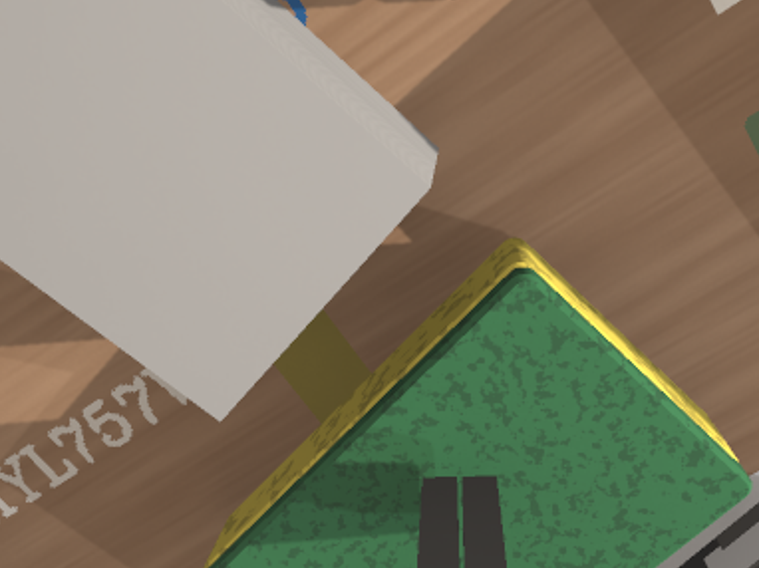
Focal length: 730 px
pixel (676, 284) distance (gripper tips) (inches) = 2.5
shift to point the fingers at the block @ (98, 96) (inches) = 1.9 to the left, 2.8 up
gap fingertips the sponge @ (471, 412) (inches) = 0.7
